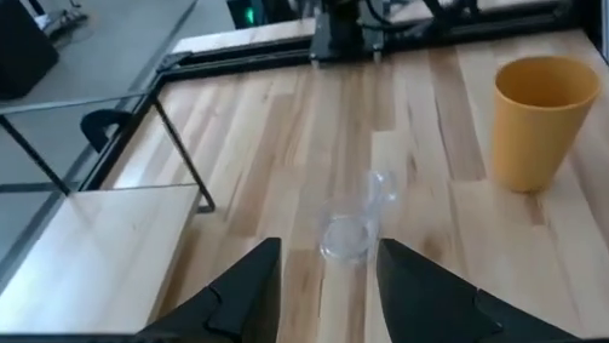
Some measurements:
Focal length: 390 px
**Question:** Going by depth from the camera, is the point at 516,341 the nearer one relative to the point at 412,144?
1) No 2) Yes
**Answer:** 2

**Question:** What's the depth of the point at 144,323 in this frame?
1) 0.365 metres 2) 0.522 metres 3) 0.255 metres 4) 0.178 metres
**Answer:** 1

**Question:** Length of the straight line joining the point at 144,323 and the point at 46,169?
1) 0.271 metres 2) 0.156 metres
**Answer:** 1

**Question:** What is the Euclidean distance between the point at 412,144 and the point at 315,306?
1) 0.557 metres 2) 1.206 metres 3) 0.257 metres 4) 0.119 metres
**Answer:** 3

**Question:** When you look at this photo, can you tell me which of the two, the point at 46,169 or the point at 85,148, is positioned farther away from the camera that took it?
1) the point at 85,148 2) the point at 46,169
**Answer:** 1

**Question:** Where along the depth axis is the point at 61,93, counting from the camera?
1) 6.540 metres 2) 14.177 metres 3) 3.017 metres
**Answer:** 3

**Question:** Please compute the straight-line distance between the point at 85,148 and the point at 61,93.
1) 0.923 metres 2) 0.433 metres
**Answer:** 1

